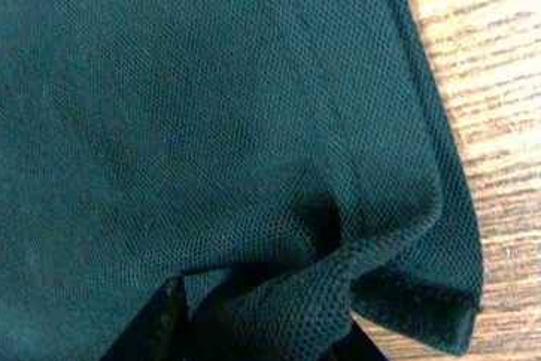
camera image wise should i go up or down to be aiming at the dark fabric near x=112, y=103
up
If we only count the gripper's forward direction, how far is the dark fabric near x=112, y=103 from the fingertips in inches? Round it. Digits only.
1
